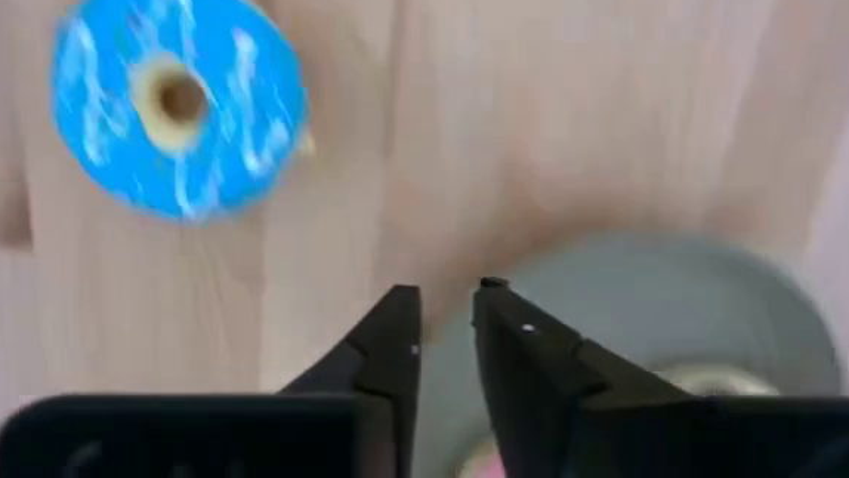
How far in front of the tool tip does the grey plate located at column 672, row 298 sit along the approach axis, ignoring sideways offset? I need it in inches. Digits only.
4.1
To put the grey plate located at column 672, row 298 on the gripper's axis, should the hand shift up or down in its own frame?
down
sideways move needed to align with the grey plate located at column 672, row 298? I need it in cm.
right: 12.1
